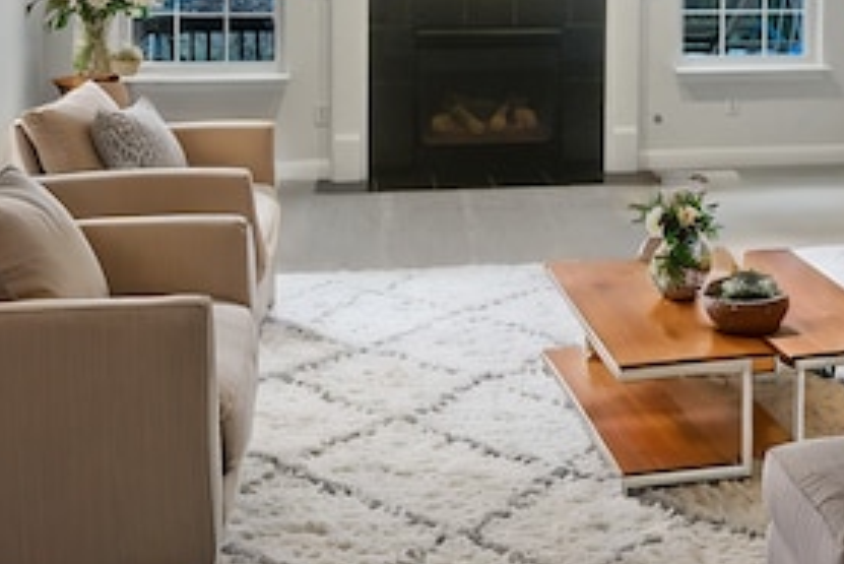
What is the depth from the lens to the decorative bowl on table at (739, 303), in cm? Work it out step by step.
Edges: (699, 302), (790, 302)
True size across the line of sight ≈ 22.4 cm
Apparent size = 790 − 699 = 91 px
Focal length ≈ 1590 px
Depth = focal length × true size ÷ apparent size = 1590 × 22.4 ÷ 91 = 391.4 cm
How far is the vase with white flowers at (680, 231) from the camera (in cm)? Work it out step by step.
Edges: (673, 187), (686, 302)
True size across the line of sight ≈ 30.9 cm
Apparent size = √((686 − 673)² + (302 − 187)²) = 116 px
Depth = focal length × true size ÷ apparent size = 1590 × 30.9 ÷ 116 = 423.5 cm
